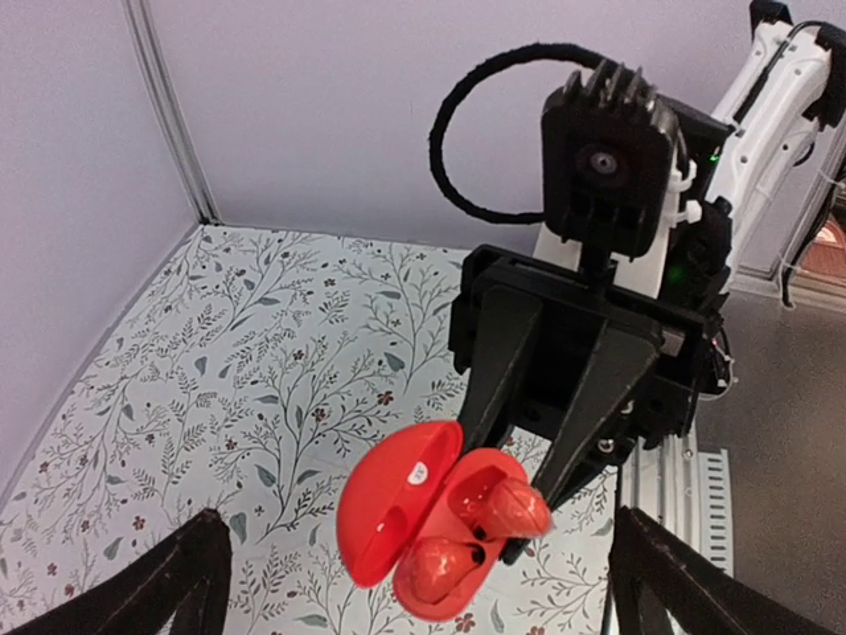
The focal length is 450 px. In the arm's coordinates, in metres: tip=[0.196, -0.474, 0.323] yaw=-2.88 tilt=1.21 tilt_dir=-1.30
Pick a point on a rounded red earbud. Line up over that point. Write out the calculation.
Rounded red earbud: at (516, 512)
Spot straight below the gripper: (420, 542)
Gap right in the picture ≈ 0.022 m
Gap up in the picture ≈ 0.004 m
Picture right, in the arm's axes = (cos(yaw), sin(yaw)) = (cos(-2.88), sin(-2.88)) = (-0.966, -0.259)
Picture up, in the arm's axes = (-sin(yaw), cos(yaw)) = (0.259, -0.966)
Move = gap right × picture right + gap up × picture up = 0.022 × (-0.966, -0.259) + 0.004 × (0.259, -0.966) = (-0.020, -0.010) m
New position = tip + move = (0.196, -0.474) + (-0.020, -0.010) = (0.176, -0.484) m
Distance to move = √((-0.020)² + (-0.010)²) = 0.022 m
Lined up already (within 0.02 m)? 0.022 ≥ 0.02, so no
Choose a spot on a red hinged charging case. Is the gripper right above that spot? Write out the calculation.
Red hinged charging case: at (406, 495)
Spot straight below the gripper: (420, 542)
Gap right in the picture ≈ -0.003 m
Gap up in the picture ≈ 0.011 m
Picture right, in the arm's axes = (cos(yaw), sin(yaw)) = (cos(-2.88), sin(-2.88)) = (-0.966, -0.259)
Picture up, in the arm's axes = (-sin(yaw), cos(yaw)) = (0.259, -0.966)
Move = gap right × picture right + gap up × picture up = -0.003 × (-0.966, -0.259) + 0.011 × (0.259, -0.966) = (0.006, -0.010) m
New position = tip + move = (0.196, -0.474) + (0.006, -0.010) = (0.202, -0.484) m
Distance to move = √(0.006² + (-0.010)²) = 0.012 m
Lined up (within 0.02 m)? 0.012 < 0.02, so yes
